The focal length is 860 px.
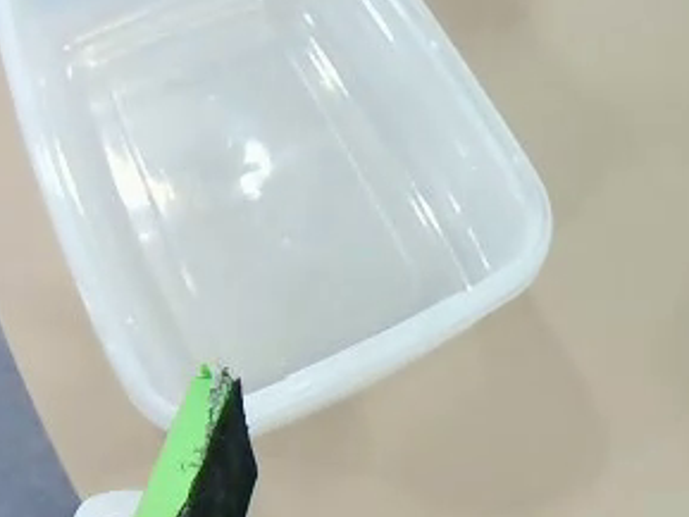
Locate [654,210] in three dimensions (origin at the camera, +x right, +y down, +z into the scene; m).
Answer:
(0.194, -0.028, 0.519)

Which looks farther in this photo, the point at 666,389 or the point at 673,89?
the point at 673,89

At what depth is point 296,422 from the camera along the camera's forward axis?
0.466 meters

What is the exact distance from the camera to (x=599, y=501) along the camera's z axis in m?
0.445

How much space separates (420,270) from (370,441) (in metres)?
0.104

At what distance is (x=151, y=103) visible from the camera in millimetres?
545

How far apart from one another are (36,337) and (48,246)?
0.058 m

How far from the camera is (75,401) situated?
47.1 centimetres

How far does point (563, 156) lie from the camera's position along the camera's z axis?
0.536 m

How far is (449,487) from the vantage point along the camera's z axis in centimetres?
45.1

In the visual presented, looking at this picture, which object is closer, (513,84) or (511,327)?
(511,327)

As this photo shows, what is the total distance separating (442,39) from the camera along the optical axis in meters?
0.429

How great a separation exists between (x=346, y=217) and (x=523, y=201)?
0.474 feet

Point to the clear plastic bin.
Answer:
(251, 122)

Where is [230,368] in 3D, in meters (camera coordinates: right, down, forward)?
(-0.064, 0.061, 0.475)

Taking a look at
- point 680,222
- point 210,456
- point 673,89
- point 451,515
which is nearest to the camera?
point 210,456

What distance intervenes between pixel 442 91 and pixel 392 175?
0.102m

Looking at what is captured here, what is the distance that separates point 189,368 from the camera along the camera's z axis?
1.546 feet
